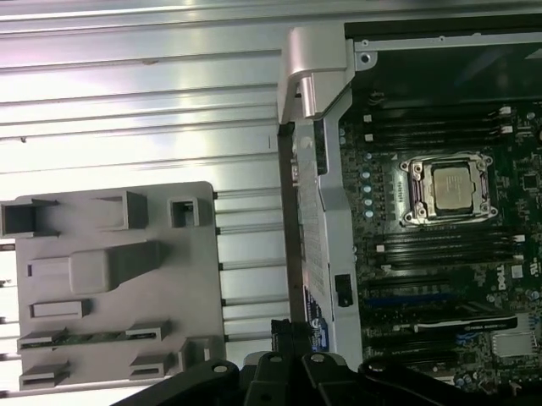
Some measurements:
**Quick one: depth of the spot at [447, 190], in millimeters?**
354 millimeters

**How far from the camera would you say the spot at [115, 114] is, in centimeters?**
37.7 centimeters

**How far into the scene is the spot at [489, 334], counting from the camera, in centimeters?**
35.5 centimeters

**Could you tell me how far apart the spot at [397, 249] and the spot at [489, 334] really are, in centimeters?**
13.6 centimeters

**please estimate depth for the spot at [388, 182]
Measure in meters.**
0.359 meters

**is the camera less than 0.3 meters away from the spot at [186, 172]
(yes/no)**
no

